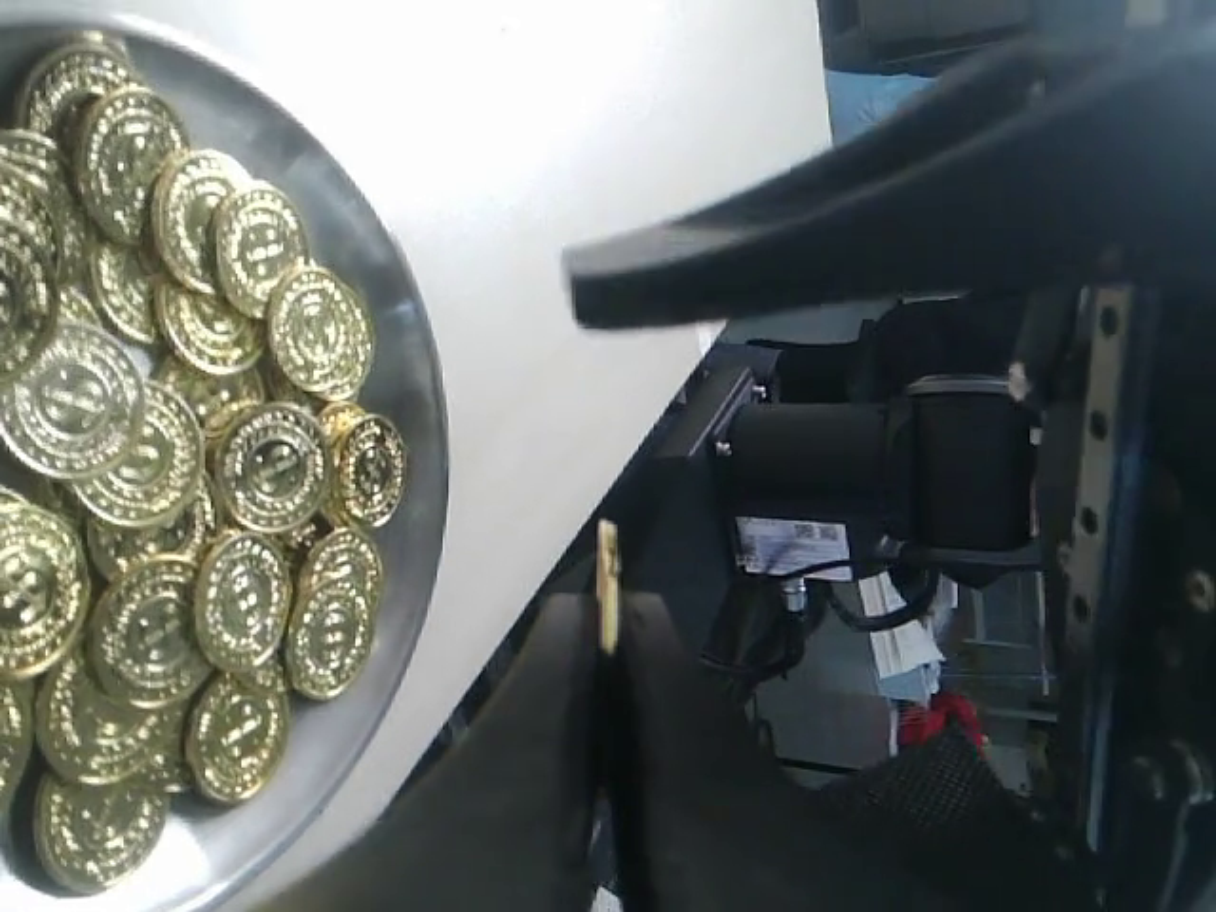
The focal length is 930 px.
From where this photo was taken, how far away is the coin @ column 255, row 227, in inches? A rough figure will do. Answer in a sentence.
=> The camera sees the coin @ column 255, row 227 at a depth of 10 inches.
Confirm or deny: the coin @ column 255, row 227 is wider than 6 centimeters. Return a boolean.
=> False
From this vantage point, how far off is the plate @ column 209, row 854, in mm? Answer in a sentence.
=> From the viewpoint of this photo, the plate @ column 209, row 854 is 236 millimeters away.
